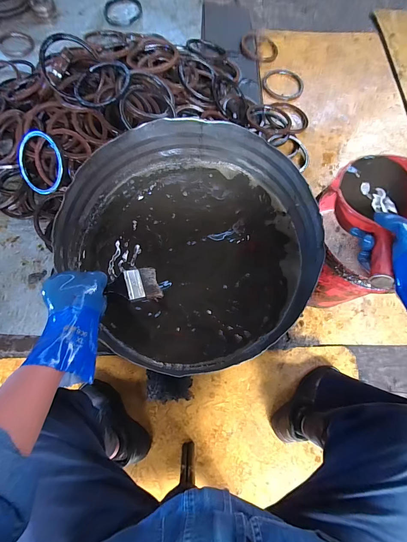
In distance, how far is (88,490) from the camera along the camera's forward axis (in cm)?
40.7

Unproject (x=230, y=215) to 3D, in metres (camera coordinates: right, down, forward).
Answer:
(0.072, -0.149, 0.721)

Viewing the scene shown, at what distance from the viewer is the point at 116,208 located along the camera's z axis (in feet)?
2.34

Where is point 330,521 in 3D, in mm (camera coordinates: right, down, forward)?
(188, 370, 397)

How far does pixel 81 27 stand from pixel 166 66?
86.0cm

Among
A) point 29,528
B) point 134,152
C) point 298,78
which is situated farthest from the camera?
point 298,78

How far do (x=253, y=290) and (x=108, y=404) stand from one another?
0.54 meters

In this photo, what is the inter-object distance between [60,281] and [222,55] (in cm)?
140.7

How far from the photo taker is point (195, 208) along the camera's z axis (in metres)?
0.73

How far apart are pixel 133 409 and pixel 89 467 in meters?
0.41

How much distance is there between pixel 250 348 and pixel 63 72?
1155mm

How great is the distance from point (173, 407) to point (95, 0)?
82.71 inches

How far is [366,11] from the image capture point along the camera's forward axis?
1.52m

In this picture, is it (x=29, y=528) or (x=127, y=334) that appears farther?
(x=127, y=334)

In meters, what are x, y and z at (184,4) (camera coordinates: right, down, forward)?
(-0.095, -1.368, 1.378)

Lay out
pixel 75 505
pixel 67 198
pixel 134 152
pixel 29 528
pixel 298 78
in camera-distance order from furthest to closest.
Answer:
pixel 298 78 > pixel 134 152 > pixel 67 198 > pixel 75 505 > pixel 29 528

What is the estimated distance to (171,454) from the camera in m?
0.79

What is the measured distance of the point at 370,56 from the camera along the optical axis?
1.33 meters

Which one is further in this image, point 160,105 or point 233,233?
point 160,105

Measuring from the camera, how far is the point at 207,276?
2.179ft

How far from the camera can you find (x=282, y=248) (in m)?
0.69

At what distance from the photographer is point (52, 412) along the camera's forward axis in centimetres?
43.0

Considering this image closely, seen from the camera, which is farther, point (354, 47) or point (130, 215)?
point (354, 47)
